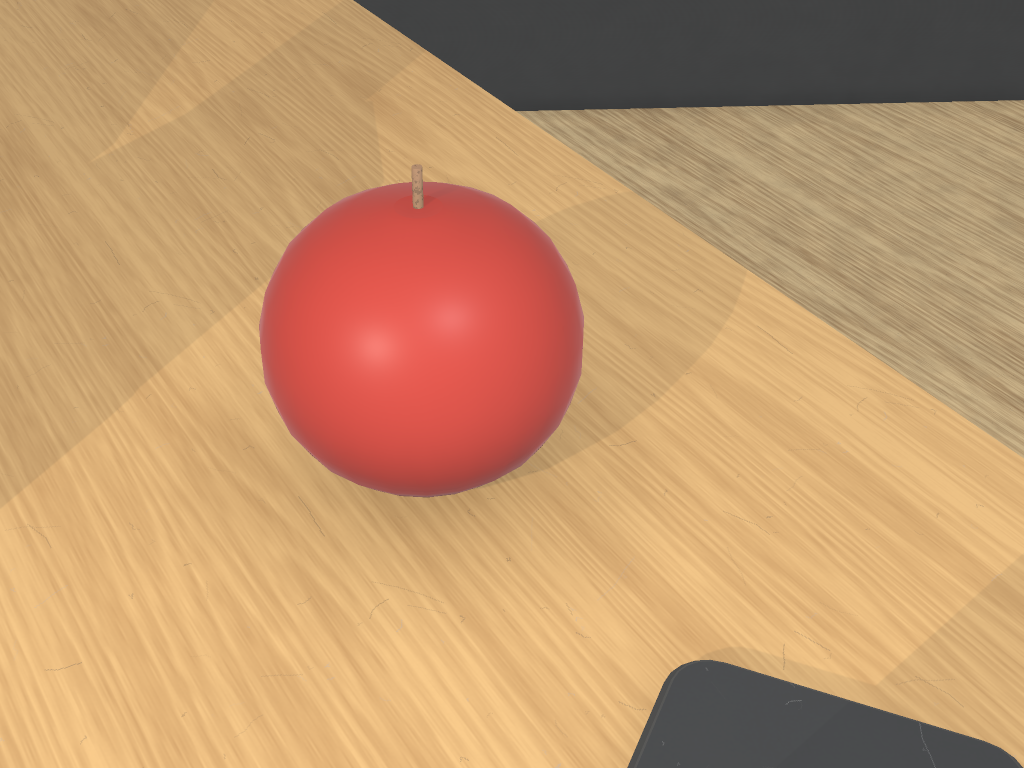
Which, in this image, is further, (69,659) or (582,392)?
(582,392)

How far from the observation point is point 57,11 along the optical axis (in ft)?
2.016

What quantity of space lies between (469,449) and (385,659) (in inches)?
1.98

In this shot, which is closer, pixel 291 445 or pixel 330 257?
pixel 330 257

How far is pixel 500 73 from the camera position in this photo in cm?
268.9

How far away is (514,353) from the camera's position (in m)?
0.305

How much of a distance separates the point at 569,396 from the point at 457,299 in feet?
0.140

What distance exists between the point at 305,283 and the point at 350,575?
0.070 metres

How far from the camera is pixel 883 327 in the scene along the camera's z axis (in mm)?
2108

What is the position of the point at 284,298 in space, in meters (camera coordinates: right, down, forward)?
(-0.052, -0.020, 0.313)

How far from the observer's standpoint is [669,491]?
347 millimetres

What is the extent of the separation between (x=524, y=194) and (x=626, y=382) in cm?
11.6

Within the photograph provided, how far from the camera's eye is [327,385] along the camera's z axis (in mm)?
305

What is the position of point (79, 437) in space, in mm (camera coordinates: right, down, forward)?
(-115, 14, 364)

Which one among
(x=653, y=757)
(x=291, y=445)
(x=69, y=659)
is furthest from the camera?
(x=291, y=445)

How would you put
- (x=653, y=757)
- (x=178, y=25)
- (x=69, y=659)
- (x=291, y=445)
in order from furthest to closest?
(x=178, y=25) > (x=291, y=445) > (x=69, y=659) > (x=653, y=757)

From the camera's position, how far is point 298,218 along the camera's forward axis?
1.514ft

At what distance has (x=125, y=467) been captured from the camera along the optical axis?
13.92 inches

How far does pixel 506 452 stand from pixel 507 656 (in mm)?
47

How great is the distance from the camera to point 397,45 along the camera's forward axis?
23.04 inches

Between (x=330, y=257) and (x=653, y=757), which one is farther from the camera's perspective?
(x=330, y=257)

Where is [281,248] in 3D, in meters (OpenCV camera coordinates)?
(-0.075, -0.044, 0.445)

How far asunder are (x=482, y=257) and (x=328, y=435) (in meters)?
0.054
